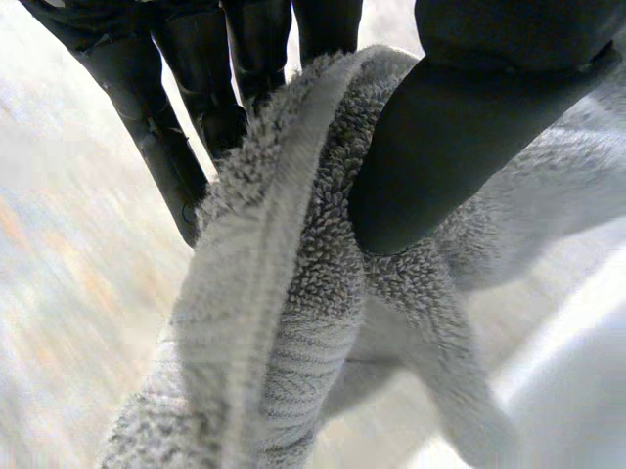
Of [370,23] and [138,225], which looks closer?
[138,225]

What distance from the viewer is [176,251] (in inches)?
20.65

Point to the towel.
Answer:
(293, 294)

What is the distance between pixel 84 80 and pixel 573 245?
0.81m

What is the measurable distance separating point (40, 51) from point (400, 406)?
0.73 meters

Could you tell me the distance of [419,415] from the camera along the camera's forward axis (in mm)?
528

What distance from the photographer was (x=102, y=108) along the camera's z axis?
0.56m

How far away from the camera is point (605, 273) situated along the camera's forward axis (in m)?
0.60

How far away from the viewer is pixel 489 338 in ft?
1.87

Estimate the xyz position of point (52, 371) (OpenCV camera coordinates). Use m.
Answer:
(-0.321, 0.165, 0.466)

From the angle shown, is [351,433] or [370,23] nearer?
[351,433]

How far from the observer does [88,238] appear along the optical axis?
0.51 meters

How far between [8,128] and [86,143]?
0.10 m

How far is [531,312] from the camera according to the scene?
1.945 feet

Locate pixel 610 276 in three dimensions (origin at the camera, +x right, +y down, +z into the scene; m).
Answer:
(0.456, 0.059, 0.585)

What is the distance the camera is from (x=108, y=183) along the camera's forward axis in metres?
0.53

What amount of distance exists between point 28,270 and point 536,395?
0.65m
